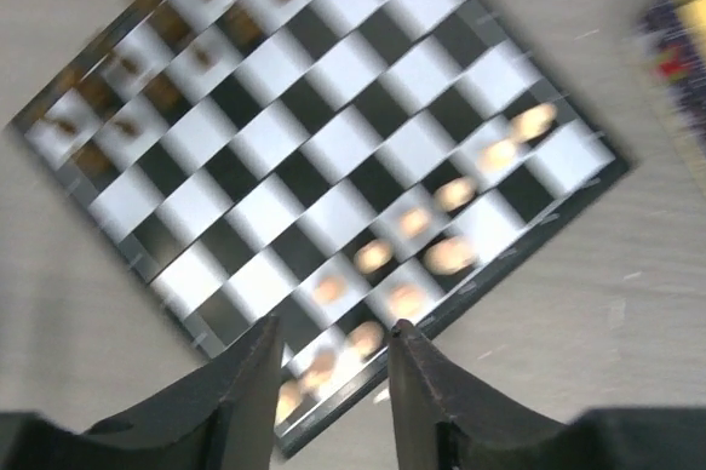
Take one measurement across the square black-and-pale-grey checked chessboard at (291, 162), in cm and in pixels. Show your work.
Actual span ≈ 26.9 cm
Edges: (146, 284), (483, 1)
Span in the image = √((483 - 146)² + (284 - 1)²) = 440 px
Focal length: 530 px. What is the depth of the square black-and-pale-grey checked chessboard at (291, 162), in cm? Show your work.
Depth = focal length · actual span / span in the image = 530 · 26.9 / 440 = 32.4 cm
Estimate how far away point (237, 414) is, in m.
0.088
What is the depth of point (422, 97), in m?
0.314
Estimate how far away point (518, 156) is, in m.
0.310
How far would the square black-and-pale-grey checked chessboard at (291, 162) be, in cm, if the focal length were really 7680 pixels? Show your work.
Depth = focal length · actual span / span in the image = 7680 · 26.9 / 440 = 469.5 cm
